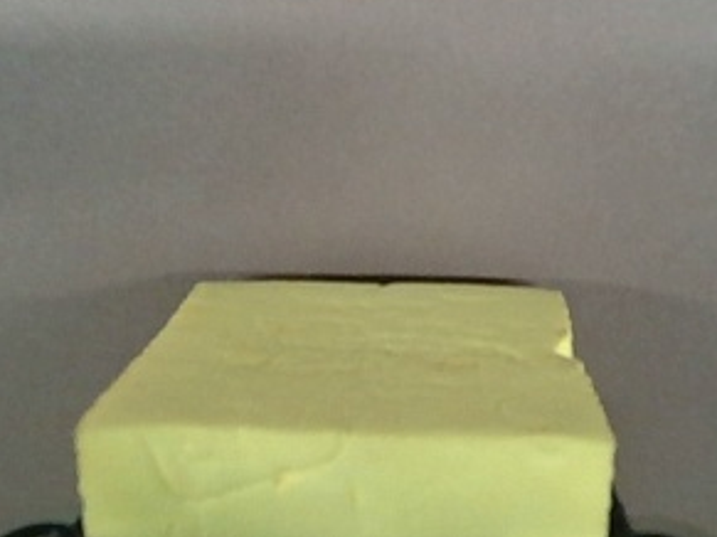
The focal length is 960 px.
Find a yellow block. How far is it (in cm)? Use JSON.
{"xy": [343, 484], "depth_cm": 11.1}
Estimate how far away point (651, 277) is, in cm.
17.2
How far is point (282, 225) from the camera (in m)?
0.172
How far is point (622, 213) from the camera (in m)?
0.170
